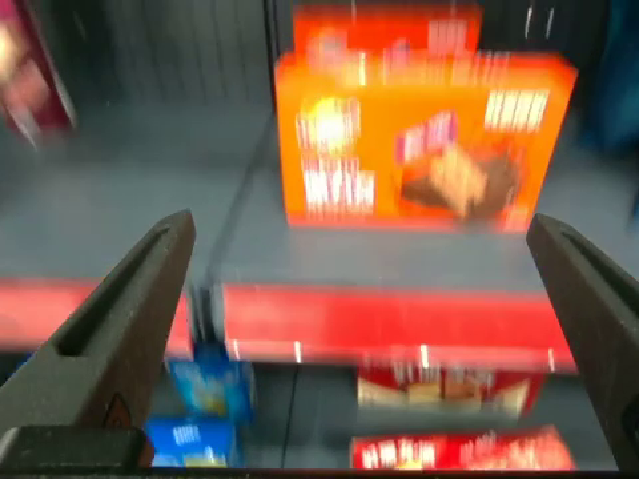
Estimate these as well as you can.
Point (338, 322) has a depth from the camera of 0.28 m.
The range from the camera to point (185, 342) is 0.28 m.
From where the picture was taken, point (398, 415) is about 0.65 m away.
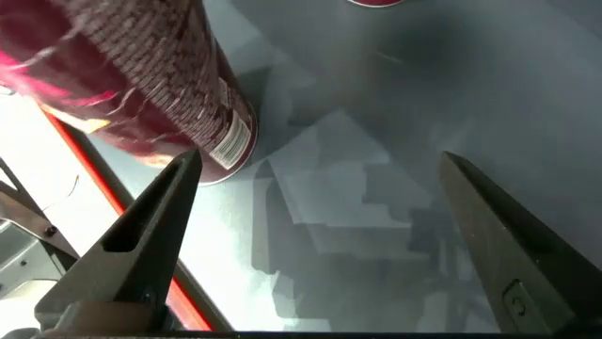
Point (454, 240) has a depth from the camera of 0.18 m.
The range from the camera to point (263, 286) is 0.18 m.
From where the picture was taken, point (499, 172) is about 0.20 m away.
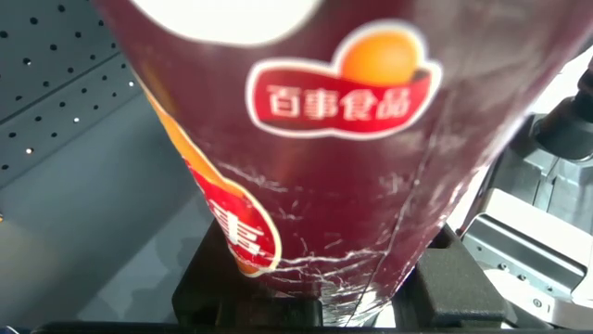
Point (418, 124) has a depth from the camera of 0.04 m.
The range from the camera to point (170, 211) is 0.29 m.
From where the picture was taken, point (532, 210) is about 0.42 m away.
